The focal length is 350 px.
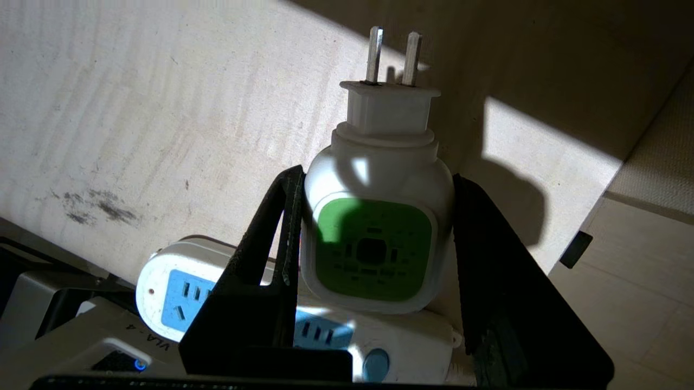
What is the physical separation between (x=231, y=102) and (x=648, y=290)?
1.119 metres

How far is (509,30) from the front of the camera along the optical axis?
0.535ft

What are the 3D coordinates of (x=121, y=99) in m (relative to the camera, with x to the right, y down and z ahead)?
(-0.128, -0.054, 0.197)

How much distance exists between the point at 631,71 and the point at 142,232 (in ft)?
0.893

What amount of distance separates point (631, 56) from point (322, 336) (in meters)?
0.196

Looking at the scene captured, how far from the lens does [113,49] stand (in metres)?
0.191

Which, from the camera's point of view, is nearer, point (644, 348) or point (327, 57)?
point (327, 57)

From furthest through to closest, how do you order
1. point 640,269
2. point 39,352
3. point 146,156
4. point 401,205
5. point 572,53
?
point 640,269
point 39,352
point 146,156
point 572,53
point 401,205

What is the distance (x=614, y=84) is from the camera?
0.531 feet

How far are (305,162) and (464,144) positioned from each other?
83 millimetres

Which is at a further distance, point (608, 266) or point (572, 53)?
point (608, 266)

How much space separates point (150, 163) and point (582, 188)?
23.2 cm

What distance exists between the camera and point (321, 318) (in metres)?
0.175

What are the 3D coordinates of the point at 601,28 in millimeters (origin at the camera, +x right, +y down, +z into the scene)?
(115, -76, 158)

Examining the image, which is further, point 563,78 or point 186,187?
point 186,187

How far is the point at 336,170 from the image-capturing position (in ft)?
0.327

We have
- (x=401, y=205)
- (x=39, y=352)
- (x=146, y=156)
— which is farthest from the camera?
(x=39, y=352)

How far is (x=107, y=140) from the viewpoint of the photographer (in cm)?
20.3

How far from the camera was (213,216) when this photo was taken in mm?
204

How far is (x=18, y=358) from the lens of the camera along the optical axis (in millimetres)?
346

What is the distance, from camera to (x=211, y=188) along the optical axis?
20.0cm

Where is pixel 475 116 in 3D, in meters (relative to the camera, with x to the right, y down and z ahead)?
(0.063, -0.039, 0.173)

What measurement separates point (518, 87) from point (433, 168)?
0.097 metres
